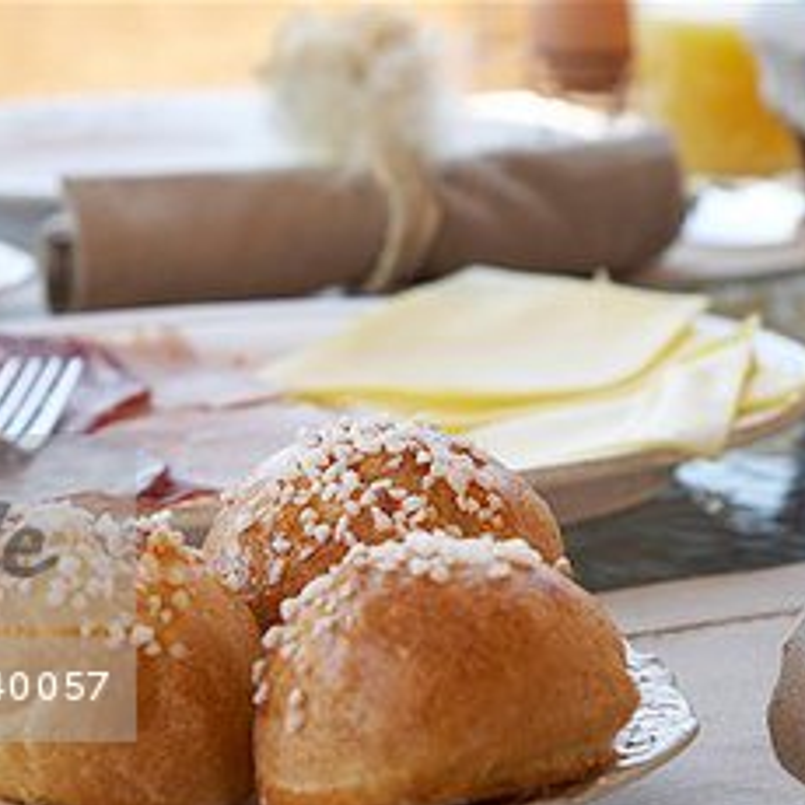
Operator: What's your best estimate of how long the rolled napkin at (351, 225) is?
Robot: 7.5 inches.
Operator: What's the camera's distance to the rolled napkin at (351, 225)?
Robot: 49.0 inches.
